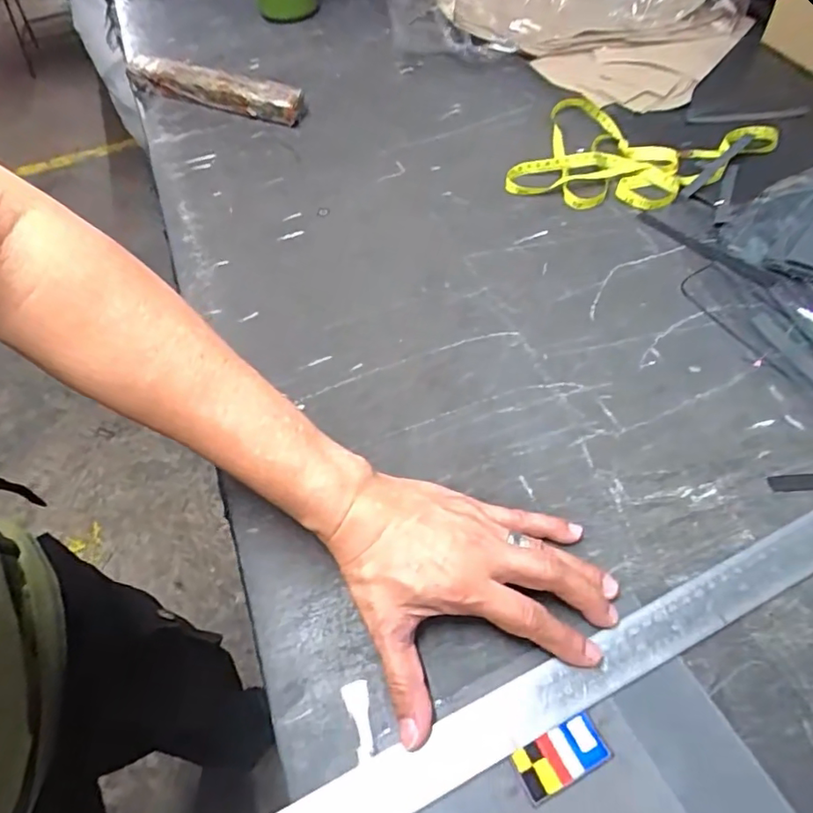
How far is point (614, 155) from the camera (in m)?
0.576
